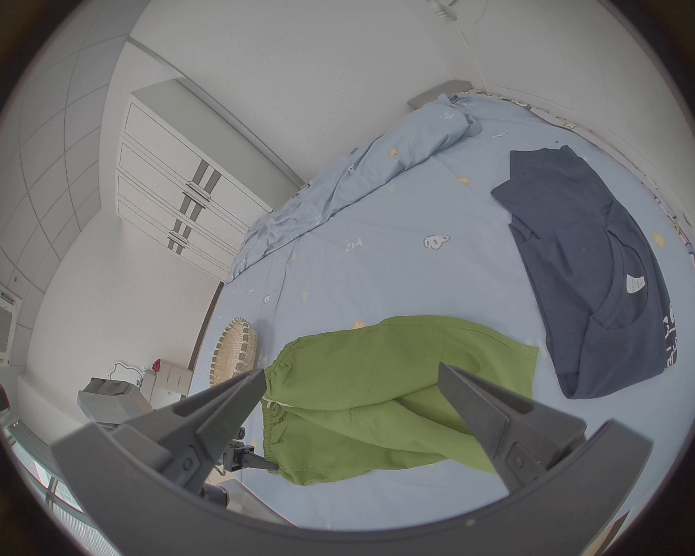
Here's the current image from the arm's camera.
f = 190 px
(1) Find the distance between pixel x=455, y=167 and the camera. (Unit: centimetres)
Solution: 41.3 cm.
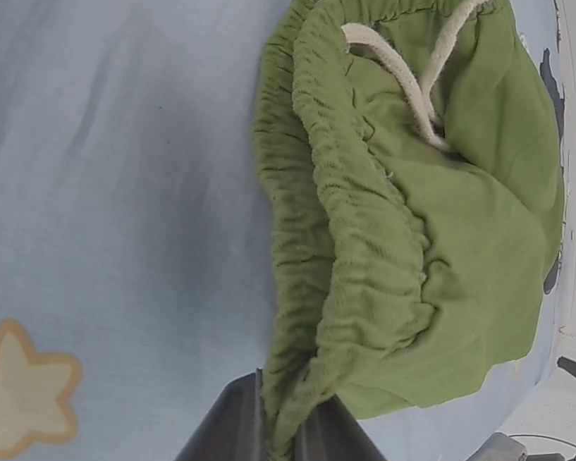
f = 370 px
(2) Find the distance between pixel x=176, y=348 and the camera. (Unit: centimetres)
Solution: 11.1 cm.
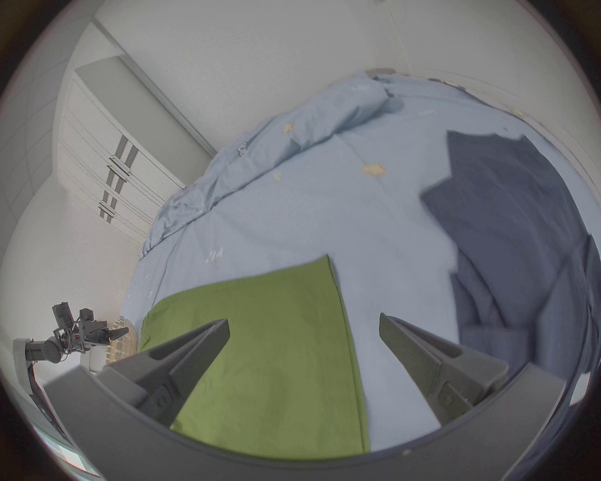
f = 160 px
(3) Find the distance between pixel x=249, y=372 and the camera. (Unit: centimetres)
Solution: 14.2 cm.
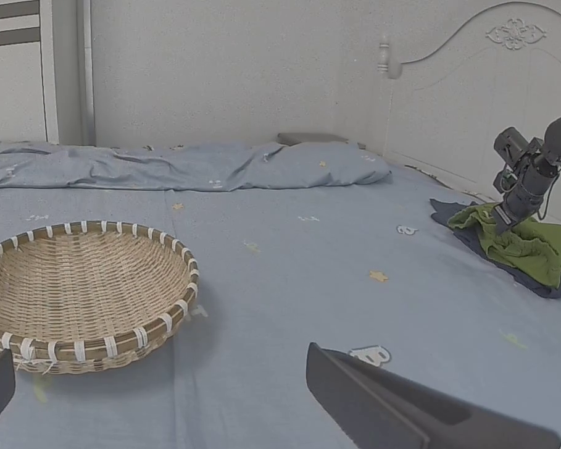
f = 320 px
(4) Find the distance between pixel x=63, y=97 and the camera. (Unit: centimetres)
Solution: 114.8 cm.
